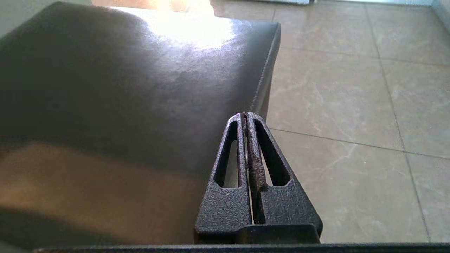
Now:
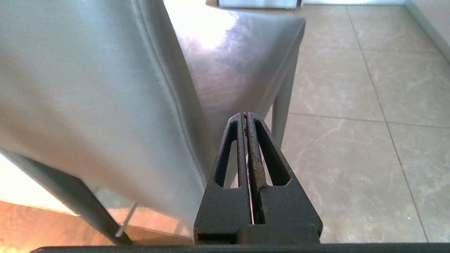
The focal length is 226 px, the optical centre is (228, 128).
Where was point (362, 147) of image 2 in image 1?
[375, 182]
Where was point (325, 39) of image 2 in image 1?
[339, 43]
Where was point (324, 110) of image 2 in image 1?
[333, 132]
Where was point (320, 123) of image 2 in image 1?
[328, 147]
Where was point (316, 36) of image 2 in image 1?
[329, 39]
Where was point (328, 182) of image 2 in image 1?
[334, 225]
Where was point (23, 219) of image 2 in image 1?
out of view
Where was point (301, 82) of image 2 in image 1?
[309, 95]
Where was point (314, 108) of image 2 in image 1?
[322, 127]
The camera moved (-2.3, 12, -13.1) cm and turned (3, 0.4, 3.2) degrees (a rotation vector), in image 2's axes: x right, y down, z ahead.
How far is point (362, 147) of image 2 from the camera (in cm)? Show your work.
In image 1: (375, 182)
Lens distortion: small
Without the rotation = (375, 182) rotated by (-3, -0.4, -3.2) degrees = (378, 186)
Disparity in y = 186 - 147 = 39 px
Pixels from centre = 186 - 128 = 58 px
Depth = (focal length × move down - pixels from centre × move ahead) / disparity = (226 × 12 - 58 × (-13.1)) / 39 = (2712 - (-759.8)) / 39 = 3471.8 / 39 = 89.0 cm
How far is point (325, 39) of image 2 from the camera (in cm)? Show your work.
In image 1: (339, 43)
Lens distortion: small
Without the rotation = (339, 43) rotated by (-3, -0.4, -3.2) degrees = (331, 51)
Disparity in y = 51 - 39 = 12 px
Pixels from centre = 51 - 128 = -77 px
Depth = (focal length × move down - pixels from centre × move ahead) / disparity = (226 × 12 - (-77) × (-13.1)) / 12 = (2712 - 1008.7) / 12 = 1703.3 / 12 = 141.9 cm
